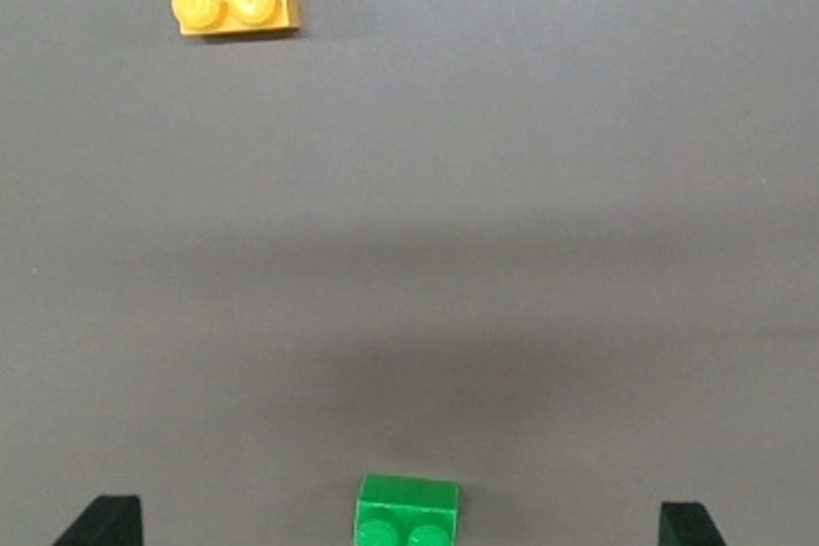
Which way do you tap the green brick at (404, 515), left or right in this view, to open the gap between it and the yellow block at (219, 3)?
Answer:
right
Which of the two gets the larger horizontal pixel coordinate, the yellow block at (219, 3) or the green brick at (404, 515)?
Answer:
the green brick
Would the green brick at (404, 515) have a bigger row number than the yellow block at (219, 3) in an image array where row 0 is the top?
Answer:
yes
